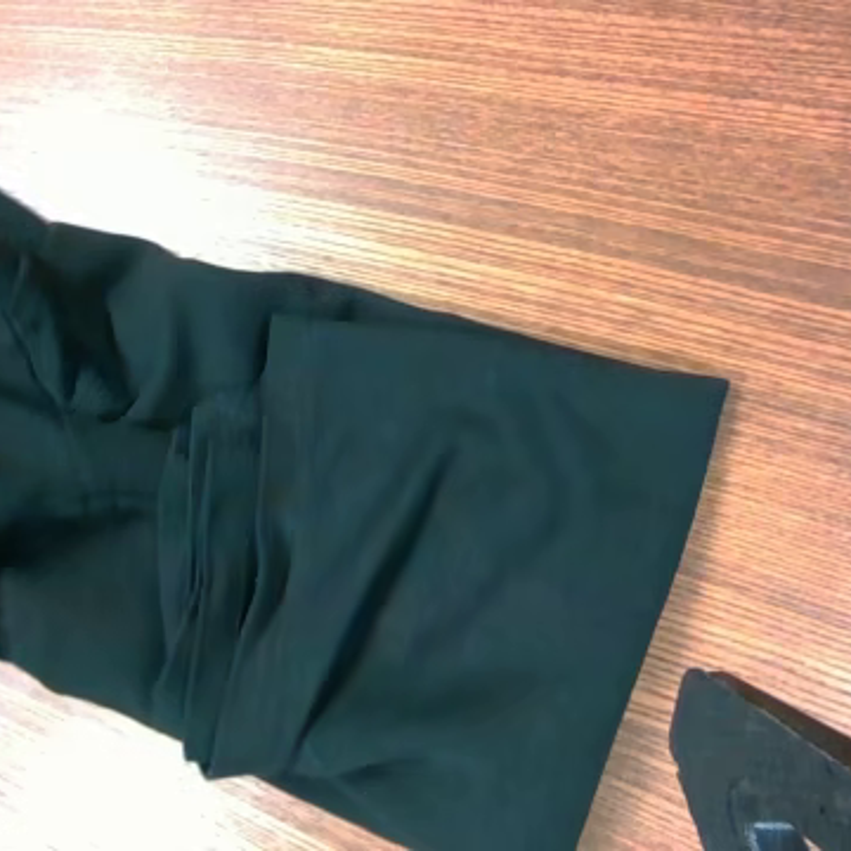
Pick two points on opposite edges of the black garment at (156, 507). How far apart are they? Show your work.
Physical size ≈ 18.1 cm
Opposite edges: (99, 702), (226, 271)
Size in the image = √((226 - 99)² + (702 - 271)²) = 449 px
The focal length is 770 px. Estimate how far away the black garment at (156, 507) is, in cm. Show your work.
Depth = focal length × physical size / size in the image = 770 × 18.1 / 449 = 31.0 cm
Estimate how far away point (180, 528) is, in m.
0.307
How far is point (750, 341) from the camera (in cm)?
25.7
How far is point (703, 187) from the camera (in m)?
0.268
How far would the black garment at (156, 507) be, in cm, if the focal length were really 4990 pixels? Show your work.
Depth = focal length × physical size / size in the image = 4990 × 18.1 / 449 = 201.2 cm
